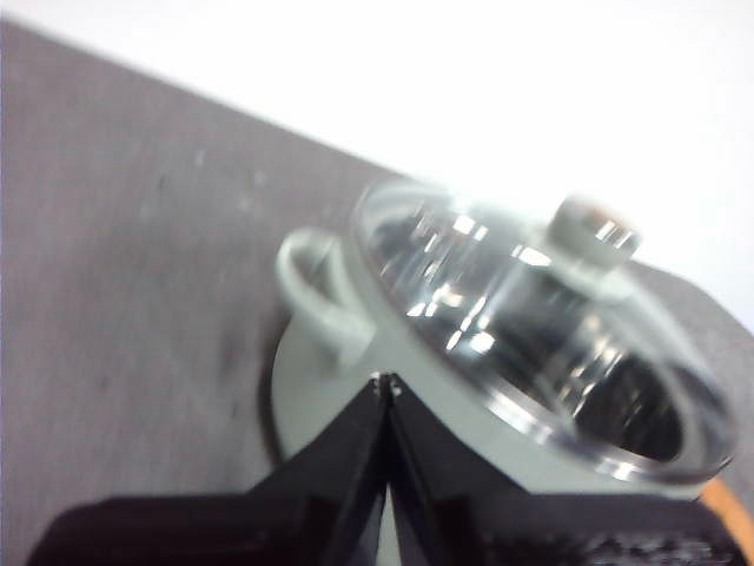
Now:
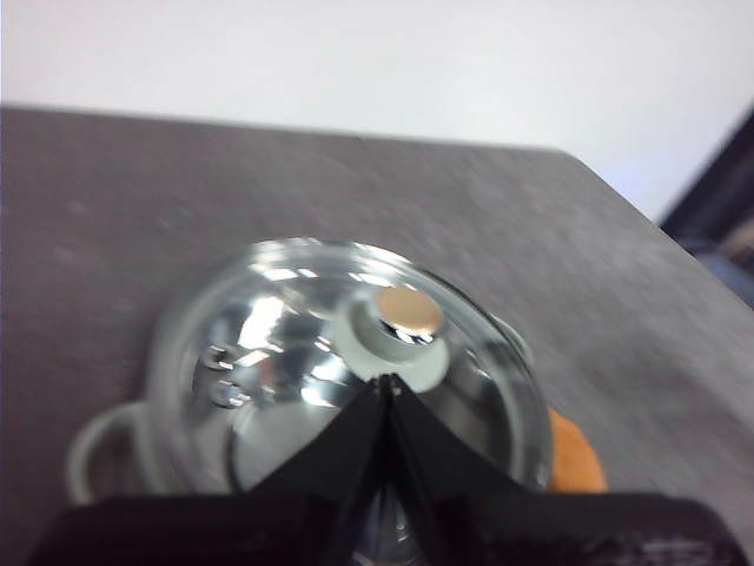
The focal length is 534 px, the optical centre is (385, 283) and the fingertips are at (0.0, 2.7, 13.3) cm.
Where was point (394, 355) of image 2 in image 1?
[588, 254]
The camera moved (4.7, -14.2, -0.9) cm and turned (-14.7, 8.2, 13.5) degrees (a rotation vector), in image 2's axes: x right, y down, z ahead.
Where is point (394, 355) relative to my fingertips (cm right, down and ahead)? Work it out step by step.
Match in image 1: (588, 254)
Lens distortion: small
Without the rotation = (588, 254) rotated by (14.7, -8.2, -13.5) degrees = (485, 77)
Parallax in y = 77 − 355 = -278 px
Pixels from centre = 77 − 283 = -206 px
Depth = (focal length × move down − pixels from centre × move ahead) / parallax = (534 × (-14.2) − (-206) × (-0.9)) / (-278) = (-7582.8 − 185.4) / (-278) = -7768.2 / (-278) = 27.9 cm
Right of the camera = (x − centre x) × depth / focal length = (394 − 385) × 27.9 / 534 = 0.5 cm
Down from the camera = (y − centre y) × depth / focal length = (355 − 283) × 27.9 / 534 = 3.8 cm
From the fingertips = (right, down, depth) − fingertips = (0.5, 3.8, 27.9) − (0.0, 2.7, 13.3) = (0.5, 1.1, 14.6) cm
If I closed now, would that point be between the fingertips? no
